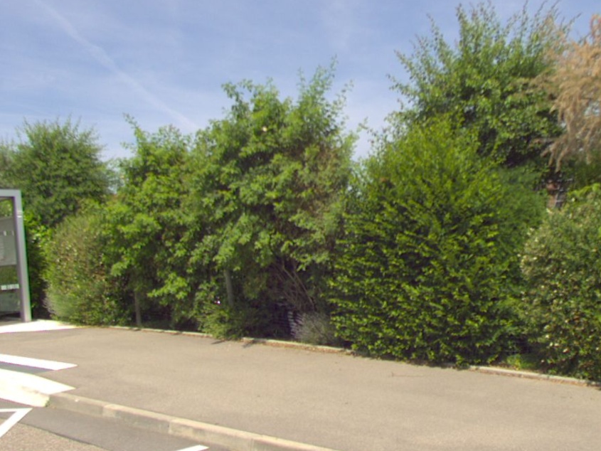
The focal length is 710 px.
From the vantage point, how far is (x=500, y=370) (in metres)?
7.53

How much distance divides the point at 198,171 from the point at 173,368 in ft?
11.0

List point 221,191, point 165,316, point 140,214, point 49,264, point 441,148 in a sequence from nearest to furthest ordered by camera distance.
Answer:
point 441,148 → point 221,191 → point 140,214 → point 165,316 → point 49,264

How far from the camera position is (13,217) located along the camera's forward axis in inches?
586

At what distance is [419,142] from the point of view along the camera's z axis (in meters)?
9.90

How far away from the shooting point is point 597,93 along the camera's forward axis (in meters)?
7.84

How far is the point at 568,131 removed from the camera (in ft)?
28.5

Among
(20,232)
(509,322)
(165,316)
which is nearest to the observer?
(509,322)

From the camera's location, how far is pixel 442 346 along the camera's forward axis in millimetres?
8110

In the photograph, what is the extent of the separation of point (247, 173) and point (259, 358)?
2428 millimetres

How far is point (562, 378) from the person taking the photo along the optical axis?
7.14 metres

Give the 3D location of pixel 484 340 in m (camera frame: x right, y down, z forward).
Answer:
(2.07, 1.25, 7.87)

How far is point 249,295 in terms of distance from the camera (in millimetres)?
10033

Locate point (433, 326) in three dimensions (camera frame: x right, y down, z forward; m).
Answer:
(1.54, 1.13, 8.14)

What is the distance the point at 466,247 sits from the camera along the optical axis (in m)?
7.91

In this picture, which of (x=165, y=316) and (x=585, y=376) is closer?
(x=585, y=376)

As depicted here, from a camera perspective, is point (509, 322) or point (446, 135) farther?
point (446, 135)

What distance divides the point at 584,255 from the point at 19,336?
9388 mm

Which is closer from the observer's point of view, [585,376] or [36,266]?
[585,376]

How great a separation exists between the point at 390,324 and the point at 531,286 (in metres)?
1.70

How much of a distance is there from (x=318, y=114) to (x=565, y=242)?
3.65 m

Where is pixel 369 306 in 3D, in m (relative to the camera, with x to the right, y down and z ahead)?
(0.85, 0.98, 8.69)

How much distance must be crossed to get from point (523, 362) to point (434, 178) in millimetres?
2222
